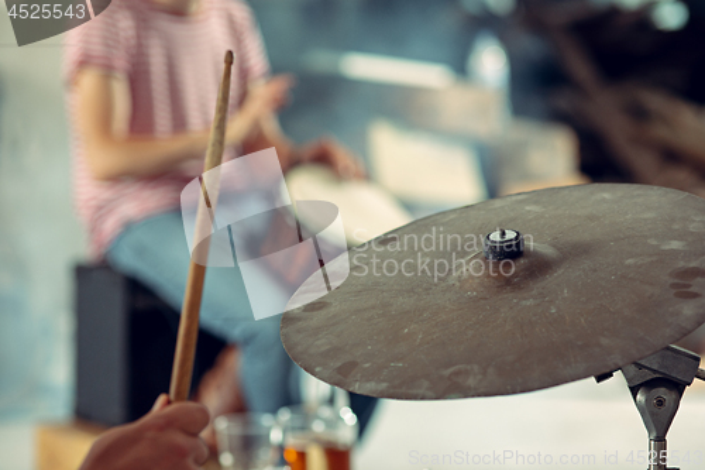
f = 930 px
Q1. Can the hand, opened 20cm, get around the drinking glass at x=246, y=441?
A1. yes

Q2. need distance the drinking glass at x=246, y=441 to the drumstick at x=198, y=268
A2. 33.1cm

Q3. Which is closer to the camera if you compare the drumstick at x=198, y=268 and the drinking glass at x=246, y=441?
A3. the drumstick

